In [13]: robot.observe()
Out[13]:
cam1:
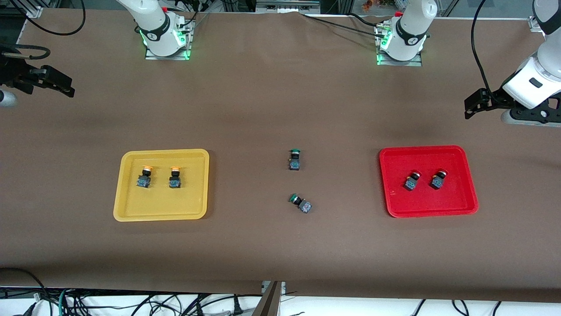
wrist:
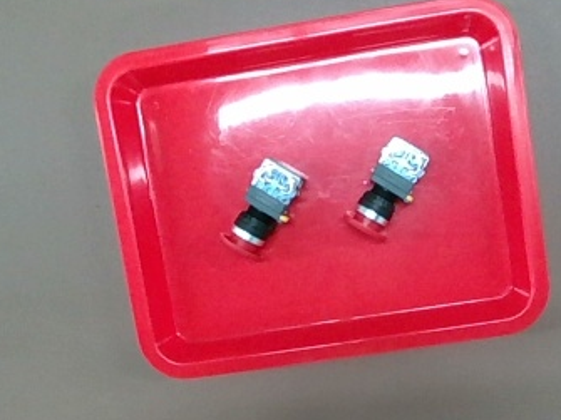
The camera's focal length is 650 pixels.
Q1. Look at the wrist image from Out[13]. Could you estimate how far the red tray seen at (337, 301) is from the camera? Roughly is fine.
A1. Approximately 539 millimetres.

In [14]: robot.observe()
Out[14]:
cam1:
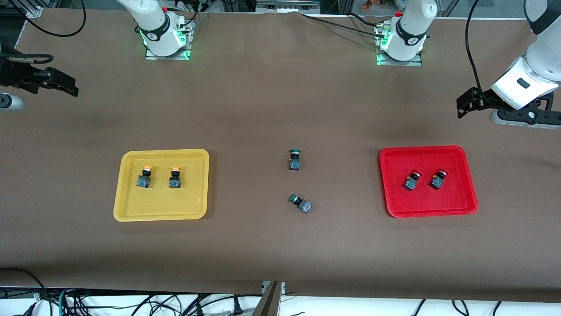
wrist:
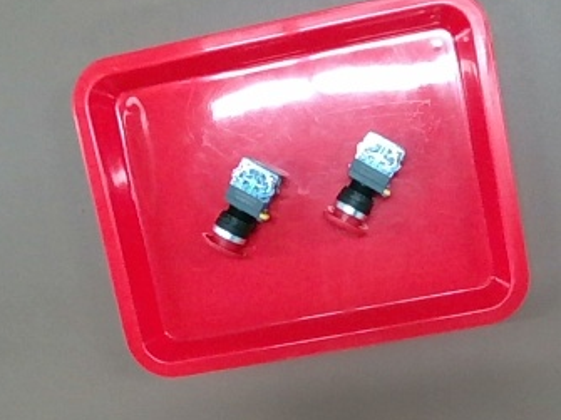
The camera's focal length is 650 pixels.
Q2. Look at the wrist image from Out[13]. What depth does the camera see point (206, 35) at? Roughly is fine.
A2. Approximately 543 millimetres.

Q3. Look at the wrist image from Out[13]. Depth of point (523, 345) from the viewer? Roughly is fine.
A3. Approximately 520 millimetres.

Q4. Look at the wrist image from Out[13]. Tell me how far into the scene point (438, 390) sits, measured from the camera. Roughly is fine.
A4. Approximately 532 millimetres.

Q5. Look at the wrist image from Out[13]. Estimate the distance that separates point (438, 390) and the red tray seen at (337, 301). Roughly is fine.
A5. Approximately 114 millimetres.

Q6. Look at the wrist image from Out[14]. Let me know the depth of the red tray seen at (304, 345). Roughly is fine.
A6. Approximately 524 millimetres.

